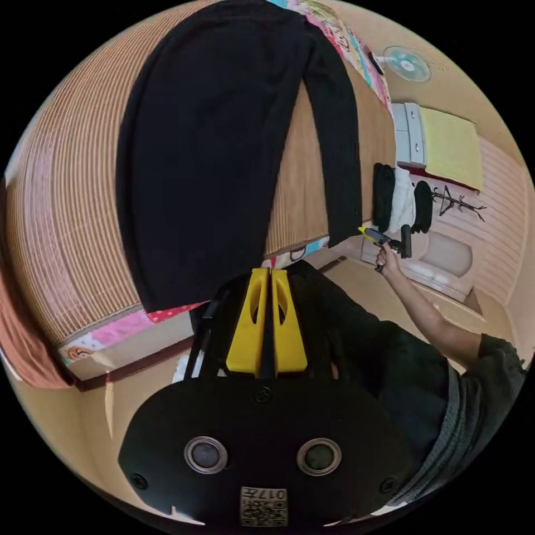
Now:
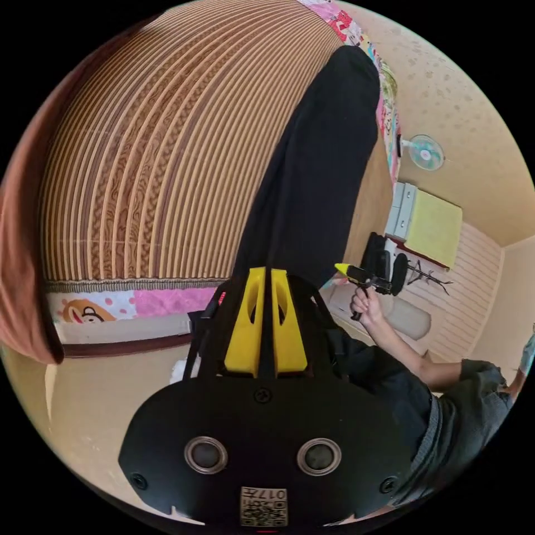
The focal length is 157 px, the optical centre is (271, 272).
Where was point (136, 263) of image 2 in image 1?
[81, 317]
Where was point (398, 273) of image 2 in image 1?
[422, 207]
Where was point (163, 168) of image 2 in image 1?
[57, 257]
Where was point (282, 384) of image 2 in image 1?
on the gripper
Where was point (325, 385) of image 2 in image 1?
on the gripper
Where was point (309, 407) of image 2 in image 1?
on the gripper
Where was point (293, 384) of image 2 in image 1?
on the gripper
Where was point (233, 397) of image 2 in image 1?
on the gripper
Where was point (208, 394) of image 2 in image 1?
on the gripper
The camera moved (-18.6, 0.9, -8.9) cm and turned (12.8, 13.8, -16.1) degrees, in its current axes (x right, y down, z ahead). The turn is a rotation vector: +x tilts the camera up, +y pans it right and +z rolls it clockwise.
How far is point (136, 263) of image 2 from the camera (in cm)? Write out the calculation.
Same point in image 1: (81, 317)
Lens distortion: too large to triangulate
Estimated depth ~ 12.5 cm
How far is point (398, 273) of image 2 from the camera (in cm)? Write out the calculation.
Same point in image 1: (422, 207)
Lens distortion: too large to triangulate
Estimated depth ~ 91.7 cm
